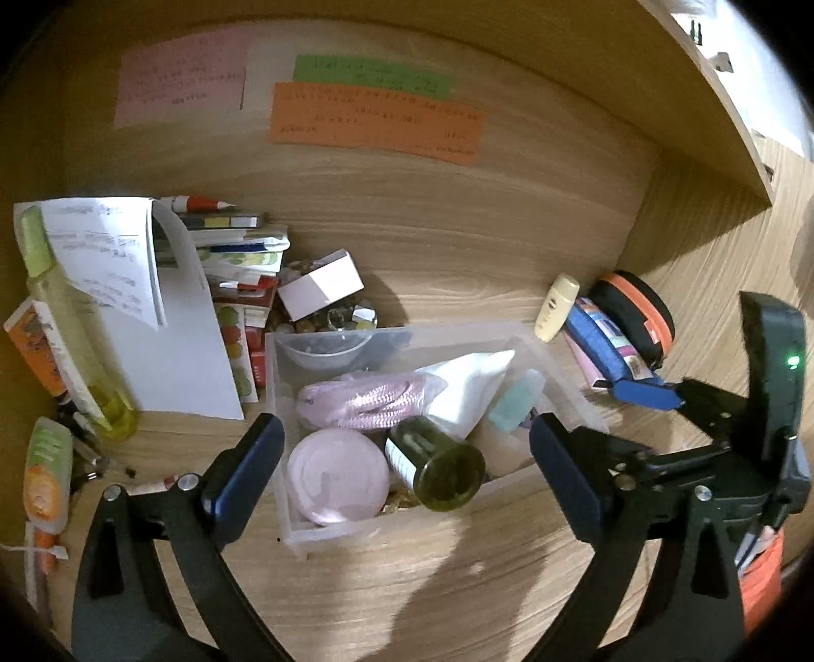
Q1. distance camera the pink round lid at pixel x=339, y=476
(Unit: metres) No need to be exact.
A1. 0.16 metres.

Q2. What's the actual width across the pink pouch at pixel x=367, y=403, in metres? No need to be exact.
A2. 0.04 metres.

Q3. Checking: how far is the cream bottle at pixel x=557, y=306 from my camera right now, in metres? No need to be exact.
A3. 0.39 metres.

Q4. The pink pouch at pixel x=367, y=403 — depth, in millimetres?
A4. 183 millimetres.

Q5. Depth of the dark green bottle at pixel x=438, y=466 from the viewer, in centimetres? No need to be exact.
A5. 14 centimetres.

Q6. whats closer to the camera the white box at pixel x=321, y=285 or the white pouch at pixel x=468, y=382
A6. The white pouch.

